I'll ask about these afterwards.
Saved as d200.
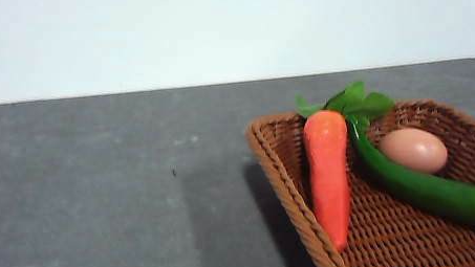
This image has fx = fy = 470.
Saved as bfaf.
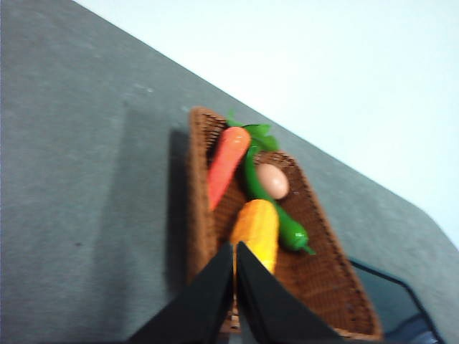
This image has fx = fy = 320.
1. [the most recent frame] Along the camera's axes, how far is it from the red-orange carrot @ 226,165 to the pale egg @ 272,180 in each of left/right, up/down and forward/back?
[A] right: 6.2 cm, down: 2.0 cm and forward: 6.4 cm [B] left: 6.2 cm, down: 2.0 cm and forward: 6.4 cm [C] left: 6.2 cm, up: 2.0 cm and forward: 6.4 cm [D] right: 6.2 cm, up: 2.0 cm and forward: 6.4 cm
[A]
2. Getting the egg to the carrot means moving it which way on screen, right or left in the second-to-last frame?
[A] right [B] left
[B]
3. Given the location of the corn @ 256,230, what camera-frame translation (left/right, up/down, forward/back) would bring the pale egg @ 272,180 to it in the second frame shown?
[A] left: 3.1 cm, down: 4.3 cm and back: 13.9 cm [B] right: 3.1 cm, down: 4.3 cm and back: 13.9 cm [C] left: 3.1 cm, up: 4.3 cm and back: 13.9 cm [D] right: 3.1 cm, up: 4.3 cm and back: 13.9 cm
[A]
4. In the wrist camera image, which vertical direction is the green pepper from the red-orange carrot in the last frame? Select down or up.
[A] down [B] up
[A]
